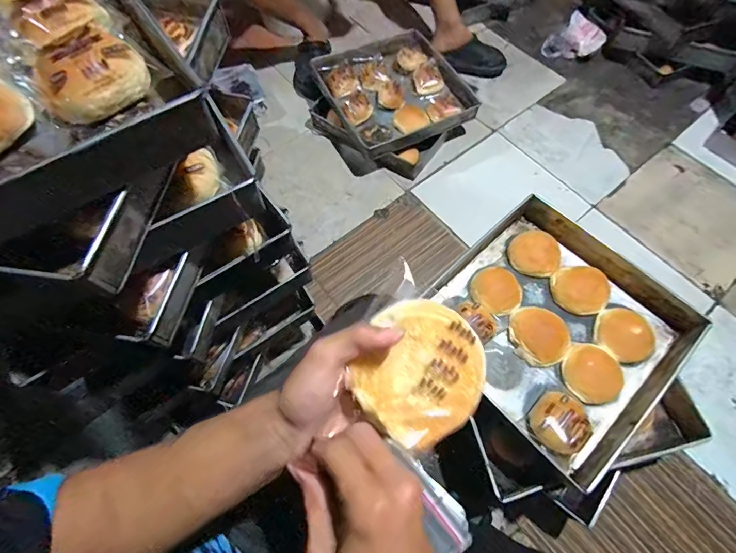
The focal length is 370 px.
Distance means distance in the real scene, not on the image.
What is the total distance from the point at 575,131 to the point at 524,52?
0.462m

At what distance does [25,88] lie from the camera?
385 mm

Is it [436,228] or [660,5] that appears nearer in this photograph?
[436,228]

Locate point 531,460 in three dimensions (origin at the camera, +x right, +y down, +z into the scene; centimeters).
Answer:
(31.3, 35.1, 71.6)

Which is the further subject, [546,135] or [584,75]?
[584,75]

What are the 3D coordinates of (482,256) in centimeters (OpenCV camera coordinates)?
(25.9, -4.5, 84.2)

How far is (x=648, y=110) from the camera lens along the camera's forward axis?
4.525 ft

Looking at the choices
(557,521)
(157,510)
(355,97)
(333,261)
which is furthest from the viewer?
(355,97)

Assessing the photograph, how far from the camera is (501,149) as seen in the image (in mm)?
1275

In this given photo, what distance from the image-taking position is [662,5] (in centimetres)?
124.7

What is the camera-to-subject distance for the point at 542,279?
0.826 meters

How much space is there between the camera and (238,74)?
4.422 ft

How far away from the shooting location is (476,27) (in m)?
1.539

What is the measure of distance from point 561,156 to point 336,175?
770 millimetres

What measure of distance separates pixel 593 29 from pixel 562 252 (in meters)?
1.154

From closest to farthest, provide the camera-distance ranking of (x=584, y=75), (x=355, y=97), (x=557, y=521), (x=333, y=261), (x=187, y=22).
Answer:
(x=187, y=22)
(x=557, y=521)
(x=333, y=261)
(x=355, y=97)
(x=584, y=75)

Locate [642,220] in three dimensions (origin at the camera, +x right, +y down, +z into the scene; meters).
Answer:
(0.835, -0.170, 1.138)

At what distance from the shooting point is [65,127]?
379 mm

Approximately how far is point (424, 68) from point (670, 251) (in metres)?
0.968

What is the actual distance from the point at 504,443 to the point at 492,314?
25.3 centimetres

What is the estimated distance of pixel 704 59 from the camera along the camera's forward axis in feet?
4.255

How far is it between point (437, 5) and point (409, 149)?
1.886 feet

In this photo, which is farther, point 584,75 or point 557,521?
point 584,75
